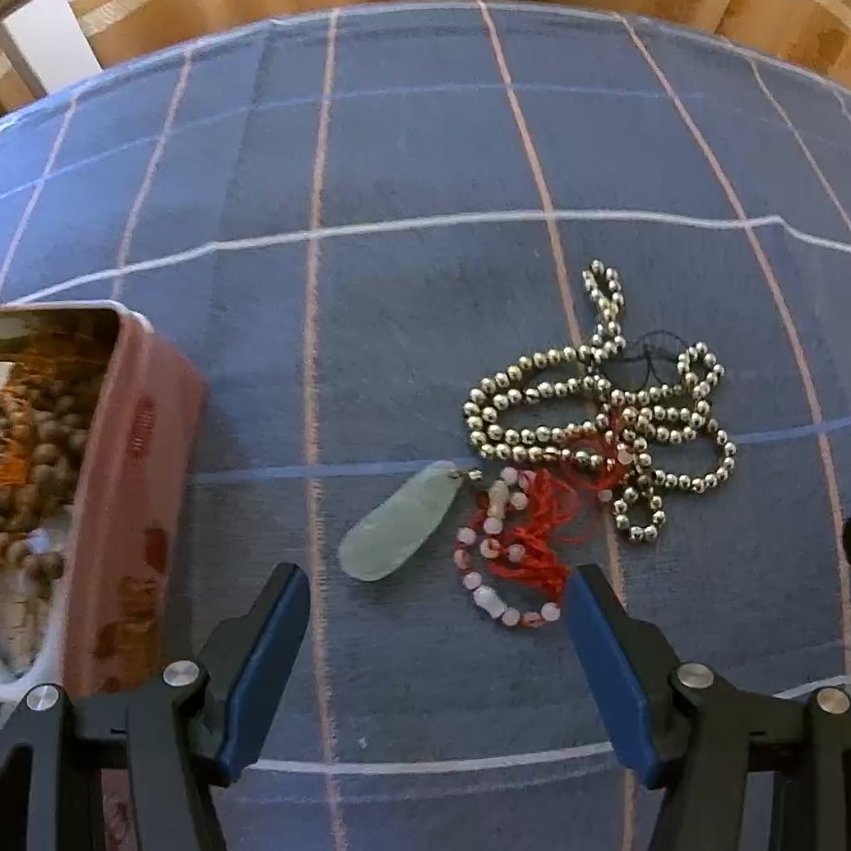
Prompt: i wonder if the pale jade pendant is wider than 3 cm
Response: No.

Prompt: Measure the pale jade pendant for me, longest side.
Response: Judging from the image, the pale jade pendant is about 4.4 cm long.

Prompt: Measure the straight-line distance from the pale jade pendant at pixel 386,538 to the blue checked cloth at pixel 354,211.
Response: Between the pale jade pendant at pixel 386,538 and the blue checked cloth at pixel 354,211, the distance is 12.4 cm.

